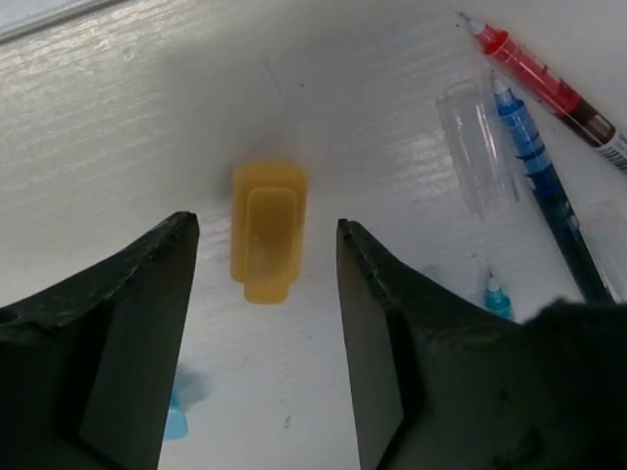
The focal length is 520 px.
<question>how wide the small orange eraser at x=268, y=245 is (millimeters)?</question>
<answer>23 mm</answer>
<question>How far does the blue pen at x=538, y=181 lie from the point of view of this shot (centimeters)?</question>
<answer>17.1 cm</answer>
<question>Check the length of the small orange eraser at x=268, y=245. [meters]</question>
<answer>0.047 m</answer>
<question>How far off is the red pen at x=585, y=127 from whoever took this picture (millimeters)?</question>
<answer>165 mm</answer>
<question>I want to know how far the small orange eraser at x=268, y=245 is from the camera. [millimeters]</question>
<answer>160 mm</answer>
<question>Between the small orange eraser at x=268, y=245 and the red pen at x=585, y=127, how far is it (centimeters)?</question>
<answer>10.9 cm</answer>
